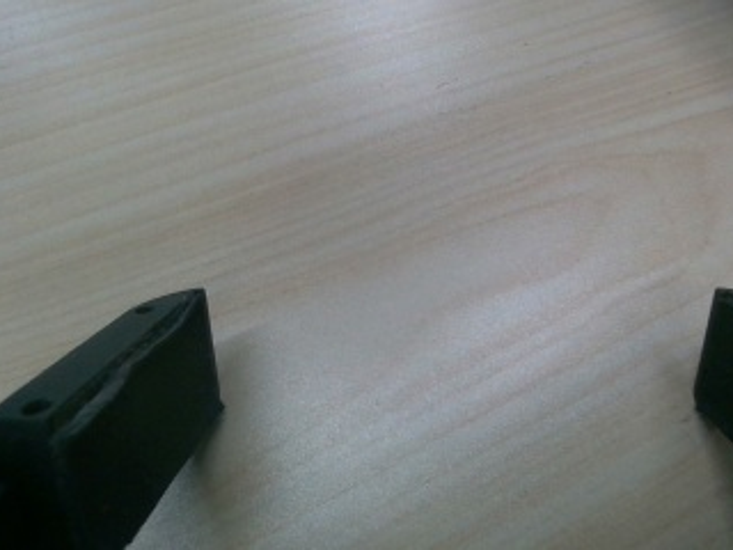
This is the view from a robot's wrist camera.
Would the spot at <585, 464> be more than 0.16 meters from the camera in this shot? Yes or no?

No.

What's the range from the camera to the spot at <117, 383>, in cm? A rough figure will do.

6 centimeters.

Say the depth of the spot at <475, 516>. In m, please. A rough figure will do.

0.09 meters.

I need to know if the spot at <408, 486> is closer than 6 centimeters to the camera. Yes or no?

No.

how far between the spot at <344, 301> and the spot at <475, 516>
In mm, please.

49 millimeters.

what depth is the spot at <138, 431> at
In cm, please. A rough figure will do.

7 centimeters.

